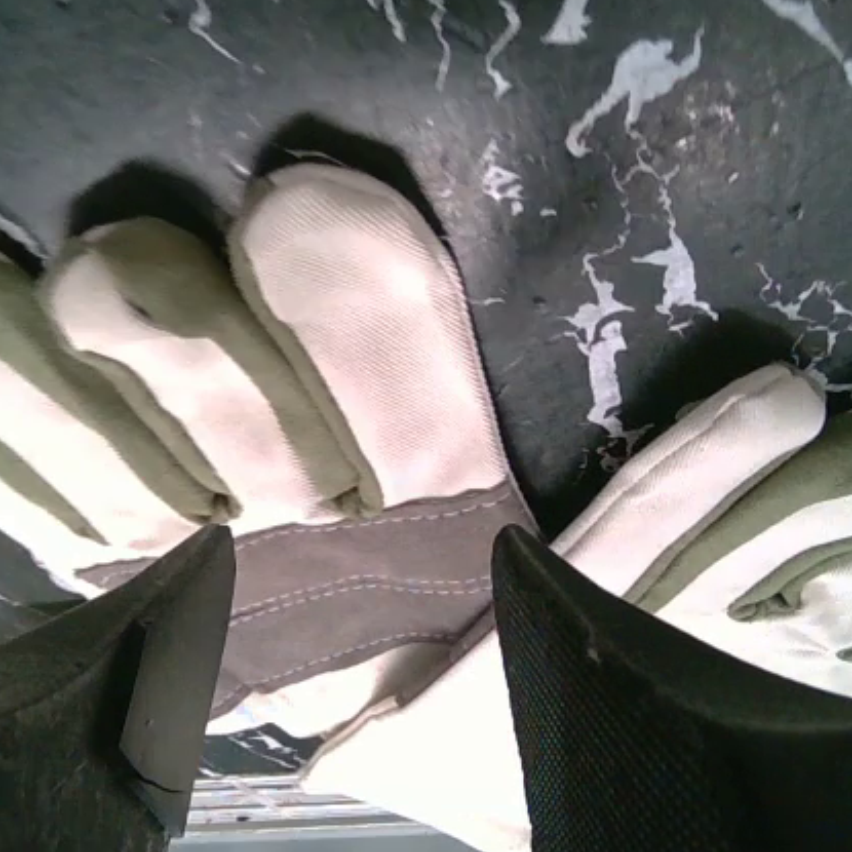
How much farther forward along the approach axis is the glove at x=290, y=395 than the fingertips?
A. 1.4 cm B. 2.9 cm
B. 2.9 cm
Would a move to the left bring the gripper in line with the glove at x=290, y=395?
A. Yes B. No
A. Yes
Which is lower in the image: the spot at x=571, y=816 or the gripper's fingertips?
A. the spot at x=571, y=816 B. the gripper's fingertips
A. the spot at x=571, y=816
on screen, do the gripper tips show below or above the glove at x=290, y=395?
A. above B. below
B. below
